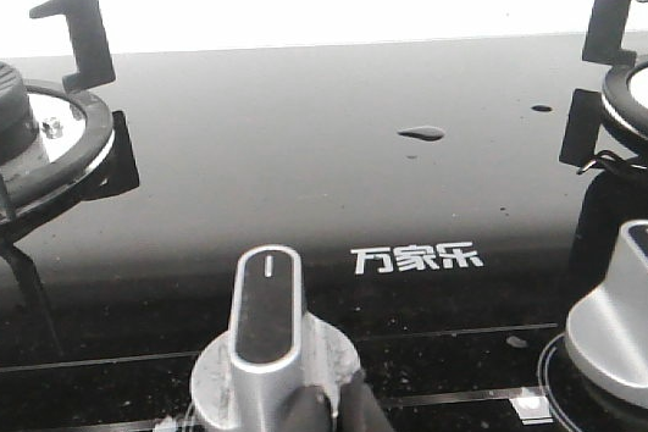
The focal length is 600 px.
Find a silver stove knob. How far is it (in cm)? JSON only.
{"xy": [276, 349], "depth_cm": 12.8}
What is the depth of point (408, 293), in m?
0.206
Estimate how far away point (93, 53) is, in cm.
33.6
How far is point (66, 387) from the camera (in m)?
0.174
